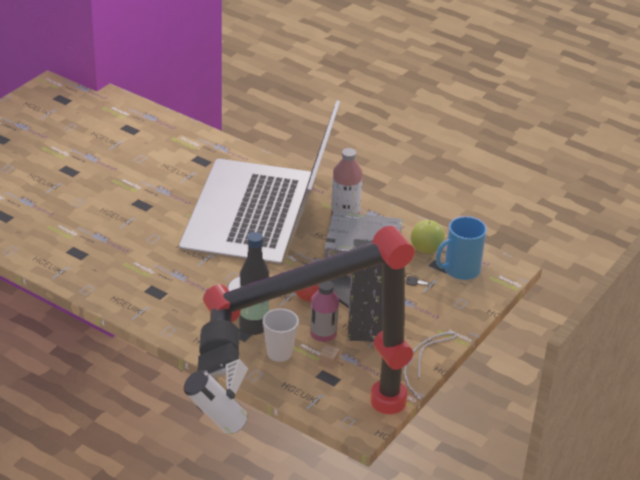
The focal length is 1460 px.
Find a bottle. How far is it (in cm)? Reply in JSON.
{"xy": [347, 184], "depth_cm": 322.2}
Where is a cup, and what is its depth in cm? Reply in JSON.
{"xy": [280, 333], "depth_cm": 285.6}
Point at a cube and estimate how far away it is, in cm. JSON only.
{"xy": [329, 357], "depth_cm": 288.8}
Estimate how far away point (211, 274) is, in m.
3.121
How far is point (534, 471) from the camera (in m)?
2.468
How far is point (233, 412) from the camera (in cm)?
260.0
